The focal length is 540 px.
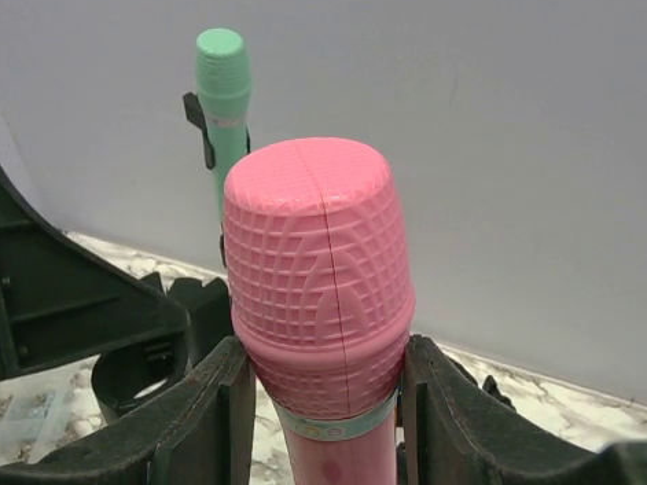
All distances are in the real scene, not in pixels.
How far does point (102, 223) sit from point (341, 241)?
33.39 inches

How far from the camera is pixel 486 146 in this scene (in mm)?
520

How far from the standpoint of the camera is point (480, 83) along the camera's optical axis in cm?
49.0

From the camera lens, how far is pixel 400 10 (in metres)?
0.487

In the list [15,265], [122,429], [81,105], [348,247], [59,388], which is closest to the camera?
[122,429]

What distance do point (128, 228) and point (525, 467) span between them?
0.862 meters

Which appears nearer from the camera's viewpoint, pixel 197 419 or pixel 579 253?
pixel 197 419

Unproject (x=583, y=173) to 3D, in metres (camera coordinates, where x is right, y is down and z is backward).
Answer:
(0.241, -0.064, -0.490)

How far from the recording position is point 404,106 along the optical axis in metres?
0.537

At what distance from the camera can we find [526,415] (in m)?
0.590

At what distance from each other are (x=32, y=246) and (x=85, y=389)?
0.476m

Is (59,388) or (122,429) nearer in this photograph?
(122,429)

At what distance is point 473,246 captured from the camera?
0.590 meters

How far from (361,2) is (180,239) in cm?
45.5

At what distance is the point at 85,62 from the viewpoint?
2.278 ft

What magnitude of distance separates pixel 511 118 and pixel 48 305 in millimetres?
413

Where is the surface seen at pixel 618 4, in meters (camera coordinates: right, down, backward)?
(0.225, -0.181, -0.408)

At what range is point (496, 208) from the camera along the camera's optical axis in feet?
1.808

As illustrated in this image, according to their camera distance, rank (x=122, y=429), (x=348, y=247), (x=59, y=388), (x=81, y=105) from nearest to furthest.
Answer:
(x=122, y=429)
(x=348, y=247)
(x=59, y=388)
(x=81, y=105)

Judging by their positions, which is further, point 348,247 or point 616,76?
point 616,76

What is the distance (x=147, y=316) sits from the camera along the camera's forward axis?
10.45 inches

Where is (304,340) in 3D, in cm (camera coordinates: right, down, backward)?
(-0.4, 2.0, -11.2)

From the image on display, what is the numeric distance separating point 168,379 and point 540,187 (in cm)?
39.5
